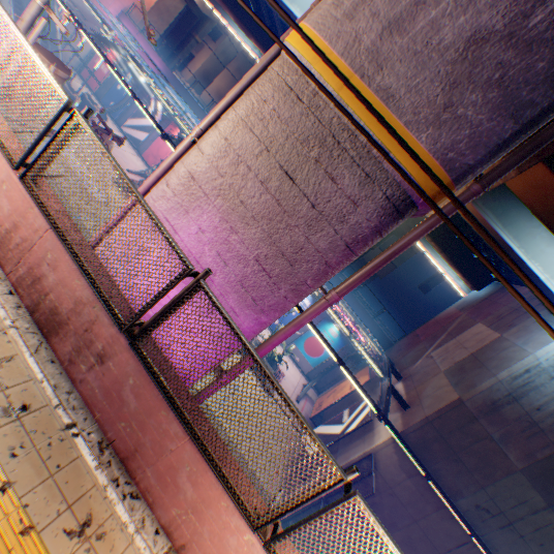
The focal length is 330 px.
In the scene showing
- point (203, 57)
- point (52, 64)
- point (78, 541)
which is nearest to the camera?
point (78, 541)

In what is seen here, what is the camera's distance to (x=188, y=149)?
18.6 ft

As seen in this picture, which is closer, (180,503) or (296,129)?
(180,503)

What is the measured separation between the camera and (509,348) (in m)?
13.9

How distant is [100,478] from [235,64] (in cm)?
5610

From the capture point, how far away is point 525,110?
4054 millimetres

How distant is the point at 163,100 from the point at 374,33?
16198 millimetres

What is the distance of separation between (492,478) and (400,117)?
14702 mm

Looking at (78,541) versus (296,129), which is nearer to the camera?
(78,541)

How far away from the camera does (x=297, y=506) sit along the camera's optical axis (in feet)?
10.8

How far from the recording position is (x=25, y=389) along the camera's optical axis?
354 centimetres

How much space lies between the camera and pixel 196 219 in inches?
206

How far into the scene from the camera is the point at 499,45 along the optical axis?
159 inches

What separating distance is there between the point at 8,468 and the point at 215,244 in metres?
3.52

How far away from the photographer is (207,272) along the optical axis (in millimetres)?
3577

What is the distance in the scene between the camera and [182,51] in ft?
126

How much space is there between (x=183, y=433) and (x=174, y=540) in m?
1.26

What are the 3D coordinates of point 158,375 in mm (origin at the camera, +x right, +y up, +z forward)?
(-1321, -1091, 3632)

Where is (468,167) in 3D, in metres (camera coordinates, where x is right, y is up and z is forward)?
(2.42, 1.39, 4.28)

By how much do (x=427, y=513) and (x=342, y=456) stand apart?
12.1 ft

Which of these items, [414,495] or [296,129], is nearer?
[296,129]

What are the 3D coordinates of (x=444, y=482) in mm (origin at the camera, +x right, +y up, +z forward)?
(6619, -8113, 13625)

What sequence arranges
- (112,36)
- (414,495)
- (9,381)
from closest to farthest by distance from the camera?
1. (9,381)
2. (414,495)
3. (112,36)
